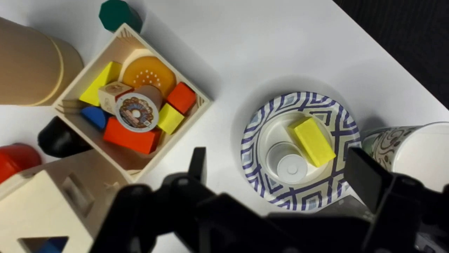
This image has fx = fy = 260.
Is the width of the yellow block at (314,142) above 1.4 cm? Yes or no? yes
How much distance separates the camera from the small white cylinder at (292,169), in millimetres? 311 mm
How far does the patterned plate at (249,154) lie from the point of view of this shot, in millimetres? 320 mm
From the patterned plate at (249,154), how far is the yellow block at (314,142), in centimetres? 8.1 cm
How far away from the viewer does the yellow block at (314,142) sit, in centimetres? 32.1 cm
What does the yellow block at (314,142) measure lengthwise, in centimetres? 6.2 cm
